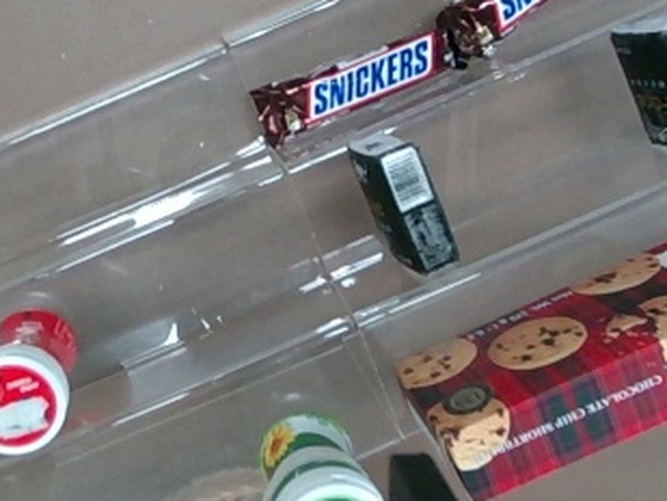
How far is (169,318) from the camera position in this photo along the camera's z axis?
0.58m

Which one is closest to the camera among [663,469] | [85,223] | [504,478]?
[504,478]

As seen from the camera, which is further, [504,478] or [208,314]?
[208,314]

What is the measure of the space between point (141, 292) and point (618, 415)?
1.011 feet

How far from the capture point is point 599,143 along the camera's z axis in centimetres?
61.5

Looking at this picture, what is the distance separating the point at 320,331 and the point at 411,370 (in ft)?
0.16

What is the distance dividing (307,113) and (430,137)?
0.12 meters

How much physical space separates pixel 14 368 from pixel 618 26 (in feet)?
1.30

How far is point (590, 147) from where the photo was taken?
2.016 ft

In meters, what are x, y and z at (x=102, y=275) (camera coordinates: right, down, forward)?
(-0.155, 0.017, 0.566)

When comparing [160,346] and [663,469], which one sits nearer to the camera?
[160,346]

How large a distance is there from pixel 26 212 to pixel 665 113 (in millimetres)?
392

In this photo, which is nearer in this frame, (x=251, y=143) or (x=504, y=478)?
(x=504, y=478)

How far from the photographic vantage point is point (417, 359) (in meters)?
0.46

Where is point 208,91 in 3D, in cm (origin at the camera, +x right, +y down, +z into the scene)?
(-8.2, -10.4, 55.3)

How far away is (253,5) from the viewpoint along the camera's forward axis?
54.9 centimetres

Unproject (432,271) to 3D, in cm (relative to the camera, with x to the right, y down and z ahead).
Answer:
(5.2, 1.0, 46.9)

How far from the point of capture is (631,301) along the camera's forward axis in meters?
0.43

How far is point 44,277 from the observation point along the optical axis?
54.0 cm

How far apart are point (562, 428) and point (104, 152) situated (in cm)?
32.1

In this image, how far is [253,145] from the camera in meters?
0.56

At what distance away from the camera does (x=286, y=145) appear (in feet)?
1.74

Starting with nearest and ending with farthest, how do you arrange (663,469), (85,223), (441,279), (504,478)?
(504,478)
(441,279)
(85,223)
(663,469)
